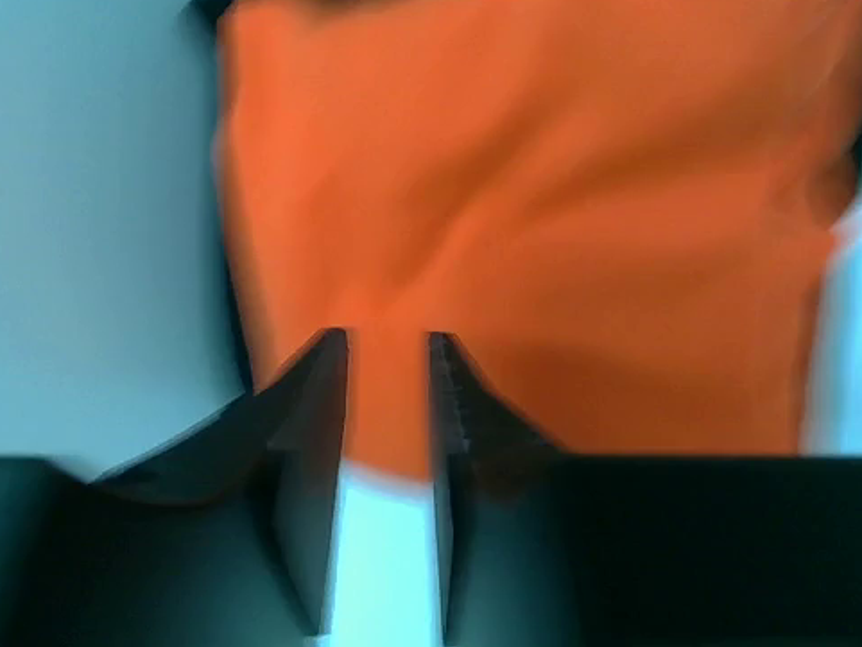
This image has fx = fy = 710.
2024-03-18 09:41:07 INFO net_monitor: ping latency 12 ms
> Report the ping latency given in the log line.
The ping latency is 12 ms.
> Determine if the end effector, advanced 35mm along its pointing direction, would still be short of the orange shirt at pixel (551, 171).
yes
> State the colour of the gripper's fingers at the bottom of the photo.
The gripper's fingers are dark, close to black.
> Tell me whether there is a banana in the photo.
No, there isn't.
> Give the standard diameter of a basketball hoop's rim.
A standard basketball rim is 18 inches (about 46 cm) in diameter.
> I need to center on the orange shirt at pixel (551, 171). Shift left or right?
right
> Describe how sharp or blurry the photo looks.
The photo is quite blurry, with soft edges throughout.
